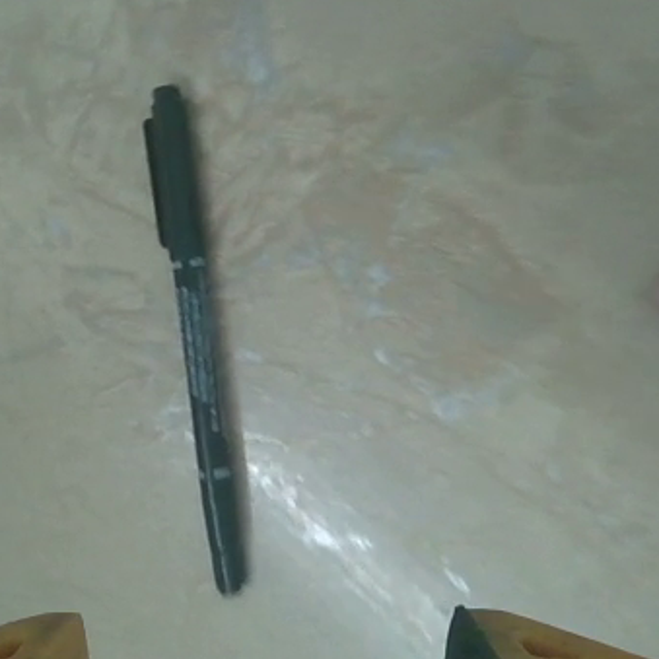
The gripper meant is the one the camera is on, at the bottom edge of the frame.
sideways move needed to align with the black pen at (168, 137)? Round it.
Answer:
3 centimeters left
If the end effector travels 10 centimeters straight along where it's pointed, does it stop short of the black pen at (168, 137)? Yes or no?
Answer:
yes
